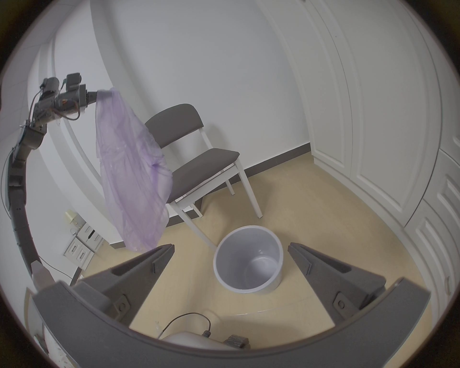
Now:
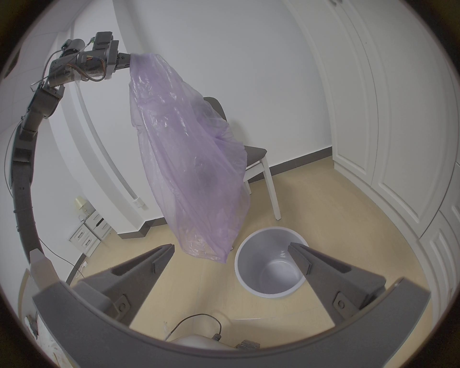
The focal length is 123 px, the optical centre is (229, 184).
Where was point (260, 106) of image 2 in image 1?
[236, 108]
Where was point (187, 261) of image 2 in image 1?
[177, 264]
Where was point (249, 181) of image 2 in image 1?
[230, 182]
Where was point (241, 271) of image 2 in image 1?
[219, 270]
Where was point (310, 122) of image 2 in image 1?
[287, 119]
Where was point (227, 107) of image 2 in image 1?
[204, 111]
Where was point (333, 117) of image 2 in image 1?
[308, 114]
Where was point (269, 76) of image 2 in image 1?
[243, 77]
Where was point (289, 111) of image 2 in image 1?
[266, 110]
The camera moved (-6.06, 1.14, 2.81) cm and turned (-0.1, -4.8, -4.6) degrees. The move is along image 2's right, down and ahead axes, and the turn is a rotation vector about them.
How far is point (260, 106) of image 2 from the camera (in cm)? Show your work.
Same point in image 1: (236, 108)
Lens distortion: too large to triangulate
Depth by eye ≈ 82.4 cm
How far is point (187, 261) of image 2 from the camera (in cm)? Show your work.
Same point in image 1: (177, 264)
Lens distortion: too large to triangulate
Depth by eye ≈ 68.6 cm
